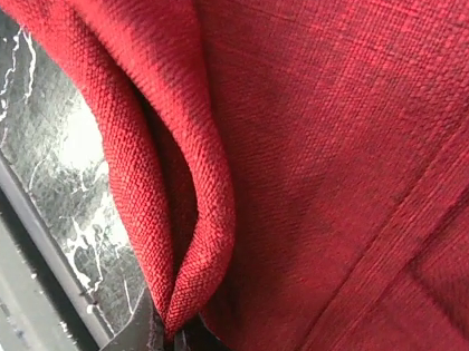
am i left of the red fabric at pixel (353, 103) yep
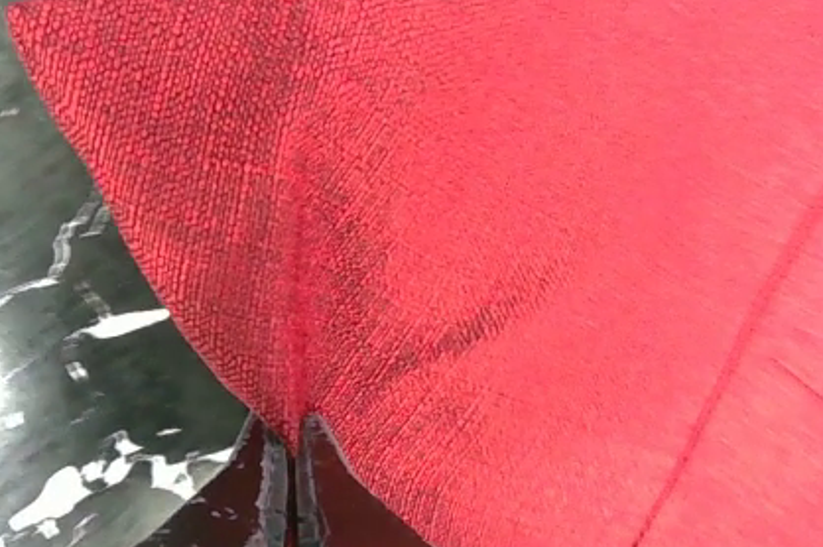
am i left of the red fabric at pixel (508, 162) yep
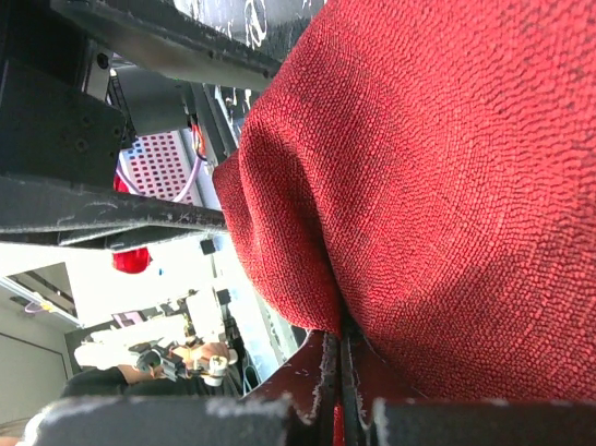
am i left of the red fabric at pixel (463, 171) yep
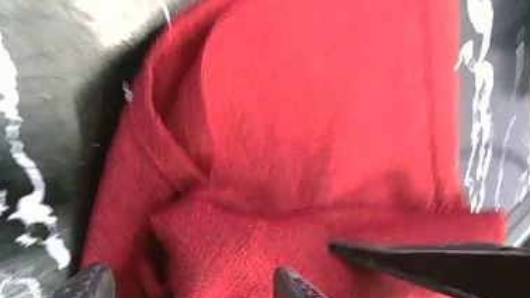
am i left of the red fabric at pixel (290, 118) yep
